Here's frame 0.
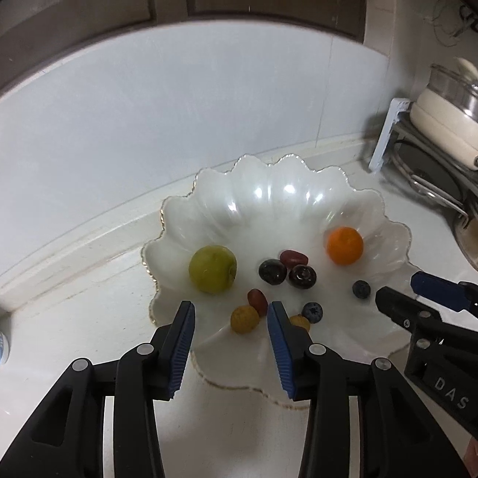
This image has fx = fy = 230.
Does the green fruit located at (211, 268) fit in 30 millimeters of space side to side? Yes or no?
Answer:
No
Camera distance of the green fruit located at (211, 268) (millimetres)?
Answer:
209 millimeters
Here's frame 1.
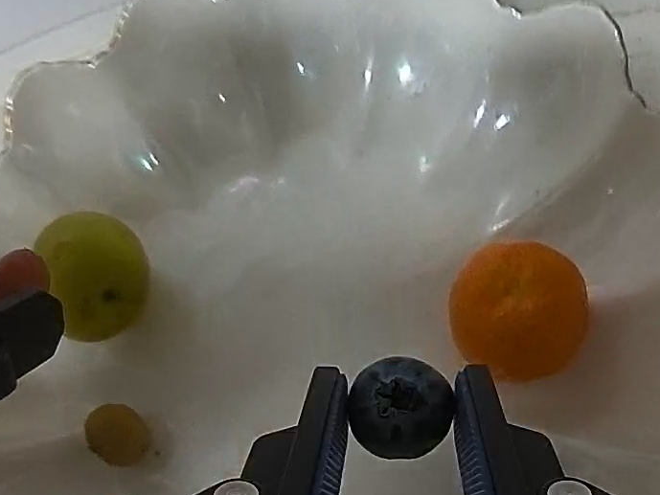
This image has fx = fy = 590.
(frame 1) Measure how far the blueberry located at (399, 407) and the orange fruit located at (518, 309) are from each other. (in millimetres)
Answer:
68 millimeters
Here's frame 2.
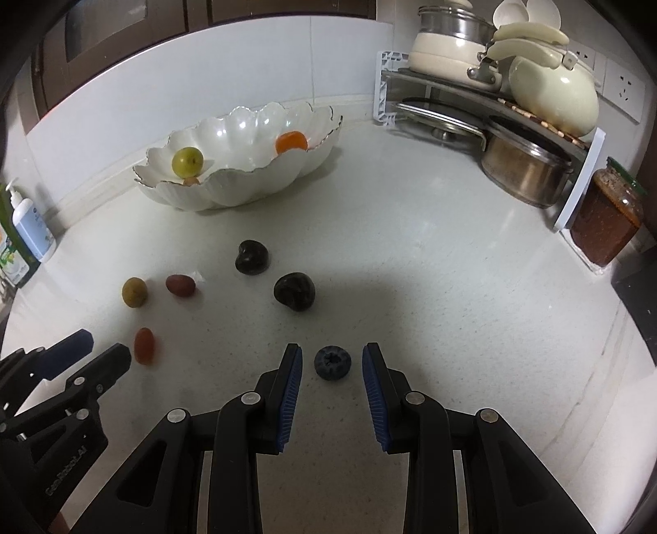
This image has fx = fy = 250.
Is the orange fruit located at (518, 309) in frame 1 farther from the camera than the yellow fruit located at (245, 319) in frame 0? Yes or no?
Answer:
No
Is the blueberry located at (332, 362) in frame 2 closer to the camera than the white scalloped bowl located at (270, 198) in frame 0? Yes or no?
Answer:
Yes
